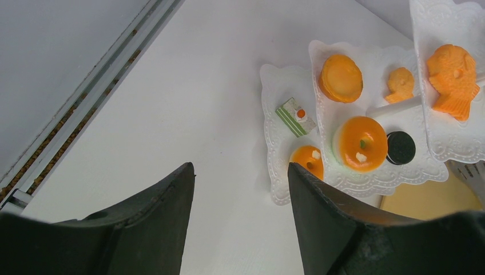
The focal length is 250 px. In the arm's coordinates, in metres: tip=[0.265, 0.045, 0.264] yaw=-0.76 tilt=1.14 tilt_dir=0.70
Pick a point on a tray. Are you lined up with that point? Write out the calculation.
Tray: at (448, 23)
Where the gripper would land if lowered vertically: (203, 186)
Offset right in the image ≈ 0.190 m
Offset up in the image ≈ 0.134 m
Image right, in the arm's axes = (cos(yaw), sin(yaw)) = (cos(-0.76), sin(-0.76)) = (0.725, -0.689)
Image up, in the arm's axes = (-sin(yaw), cos(yaw)) = (0.689, 0.725)
Move = offset right × image right + offset up × image up = 0.190 × (0.725, -0.689) + 0.134 × (0.689, 0.725) = (0.230, -0.034) m
Target = tip + move = (0.265, 0.045) + (0.230, -0.034) = (0.495, 0.011) m
Distance to move = √(0.230² + (-0.034)²) = 0.232 m
Lined up (within 0.02 m)? 0.232 ≥ 0.02, so no
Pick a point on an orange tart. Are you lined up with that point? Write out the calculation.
Orange tart: at (359, 144)
Where the gripper would land if lowered vertically: (203, 186)
Offset right in the image ≈ 0.167 m
Offset up in the image ≈ 0.043 m
Image right, in the arm's axes = (cos(yaw), sin(yaw)) = (cos(-0.76), sin(-0.76)) = (0.725, -0.689)
Image up, in the arm's axes = (-sin(yaw), cos(yaw)) = (0.689, 0.725)
Move = offset right × image right + offset up × image up = 0.167 × (0.725, -0.689) + 0.043 × (0.689, 0.725) = (0.151, -0.084) m
Target = tip + move = (0.265, 0.045) + (0.151, -0.084) = (0.416, -0.039) m
Distance to move = √(0.151² + (-0.084)²) = 0.173 m
Lined up (within 0.02 m)? 0.173 ≥ 0.02, so no
